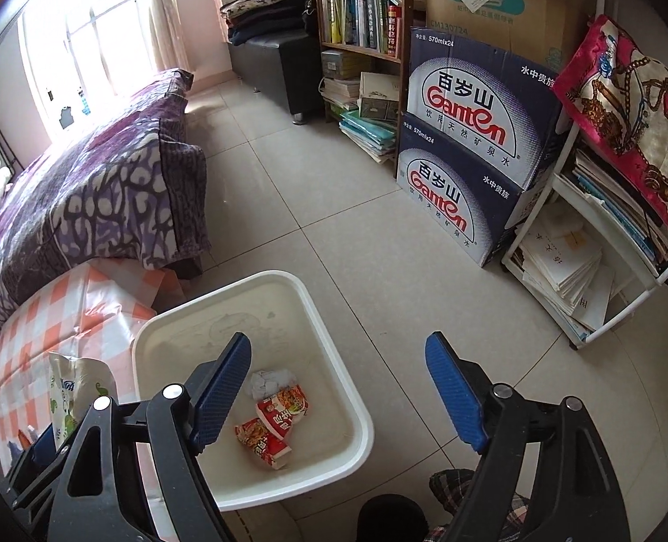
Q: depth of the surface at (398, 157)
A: 0.692 m
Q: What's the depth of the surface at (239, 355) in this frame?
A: 0.099 m
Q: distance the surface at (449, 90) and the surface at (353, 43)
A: 0.484 m
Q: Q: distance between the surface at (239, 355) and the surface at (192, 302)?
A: 0.214 m
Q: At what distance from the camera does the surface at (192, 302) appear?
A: 0.275 m
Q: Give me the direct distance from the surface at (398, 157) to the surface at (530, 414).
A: 0.735 m
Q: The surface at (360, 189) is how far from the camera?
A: 0.765 m
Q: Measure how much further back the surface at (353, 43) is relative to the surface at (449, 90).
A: 0.237 m
